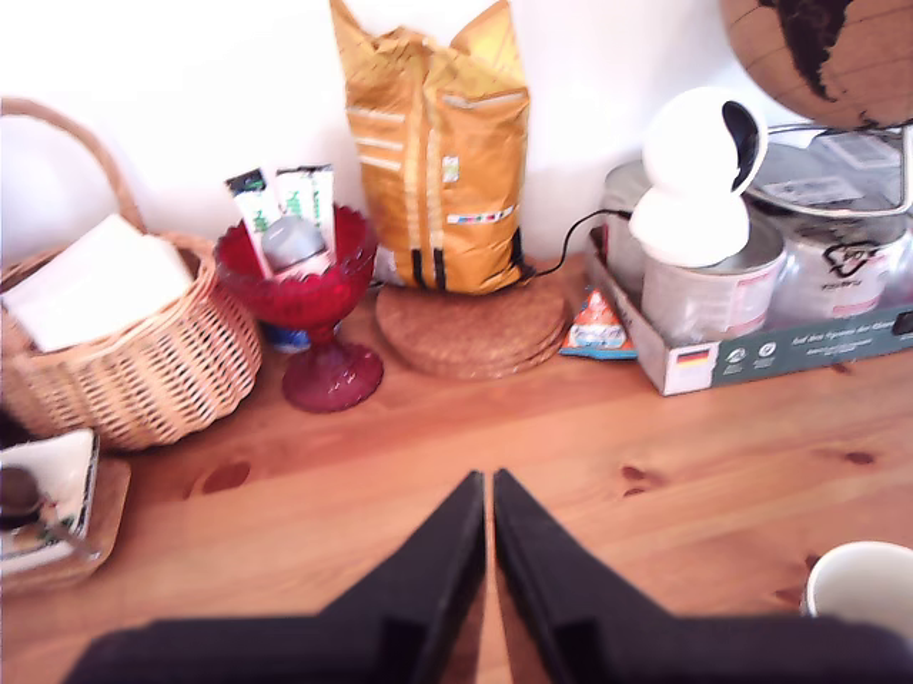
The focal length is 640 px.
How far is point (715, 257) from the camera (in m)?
0.469
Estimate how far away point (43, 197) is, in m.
0.557
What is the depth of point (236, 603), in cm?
42.5
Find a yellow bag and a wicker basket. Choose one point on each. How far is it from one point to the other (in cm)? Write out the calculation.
Yellow bag: pixel (438, 114), depth ≈ 49.9 cm
Wicker basket: pixel (150, 384), depth ≈ 47.7 cm
Difference in the image plane ≈ 29.5 cm
Depth difference = 49.9 − 47.7 = 2.2 cm
Distance = √(difference in the image plane² + depth difference²) = √(29.5² + 2.2²) = 29.6 cm
